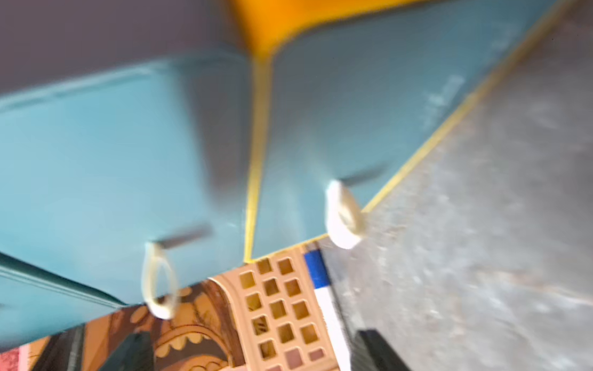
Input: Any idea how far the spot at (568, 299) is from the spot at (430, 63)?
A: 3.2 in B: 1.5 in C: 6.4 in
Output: A
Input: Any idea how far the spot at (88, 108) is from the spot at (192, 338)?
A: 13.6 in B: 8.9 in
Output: A
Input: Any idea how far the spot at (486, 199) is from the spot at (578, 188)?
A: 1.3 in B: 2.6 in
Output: A
